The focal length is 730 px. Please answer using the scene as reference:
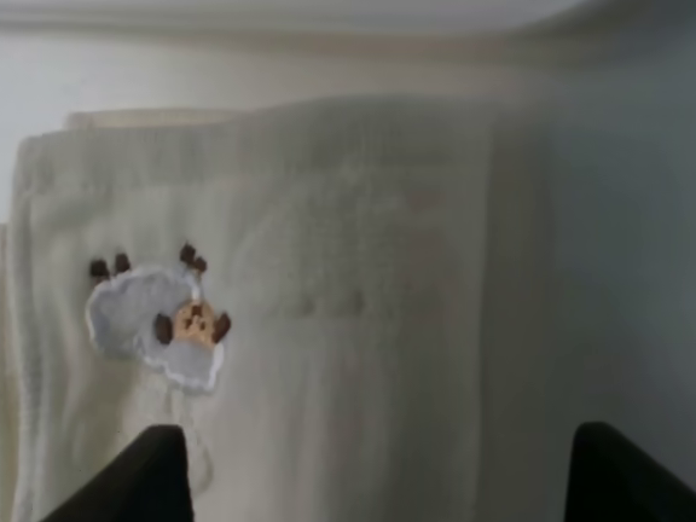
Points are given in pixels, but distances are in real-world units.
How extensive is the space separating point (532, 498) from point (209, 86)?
14.7 centimetres

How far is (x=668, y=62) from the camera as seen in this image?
0.528ft

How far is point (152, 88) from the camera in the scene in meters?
0.236

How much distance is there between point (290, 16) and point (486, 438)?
126mm

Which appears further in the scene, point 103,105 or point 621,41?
point 103,105

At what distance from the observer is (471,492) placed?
0.187 m

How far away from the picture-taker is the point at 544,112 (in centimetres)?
17.4

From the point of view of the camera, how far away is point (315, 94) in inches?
8.10

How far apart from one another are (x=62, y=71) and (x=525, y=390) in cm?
18.6

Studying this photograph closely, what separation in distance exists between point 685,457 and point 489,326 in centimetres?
5.1

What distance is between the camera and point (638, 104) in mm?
164

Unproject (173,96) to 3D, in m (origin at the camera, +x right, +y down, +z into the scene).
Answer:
(-0.054, -0.052, 0.232)

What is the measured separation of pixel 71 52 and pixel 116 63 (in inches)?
0.80

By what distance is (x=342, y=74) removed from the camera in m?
0.202

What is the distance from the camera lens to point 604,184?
16.8 centimetres

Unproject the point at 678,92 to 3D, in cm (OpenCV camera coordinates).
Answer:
(7.1, -3.6, 16.0)

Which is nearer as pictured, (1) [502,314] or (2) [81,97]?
(1) [502,314]

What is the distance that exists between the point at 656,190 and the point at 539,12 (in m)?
0.050

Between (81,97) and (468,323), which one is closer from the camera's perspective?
(468,323)

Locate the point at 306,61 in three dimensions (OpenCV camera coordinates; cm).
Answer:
(-1.2, -5.6, 20.7)

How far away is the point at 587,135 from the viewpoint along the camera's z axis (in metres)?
0.170
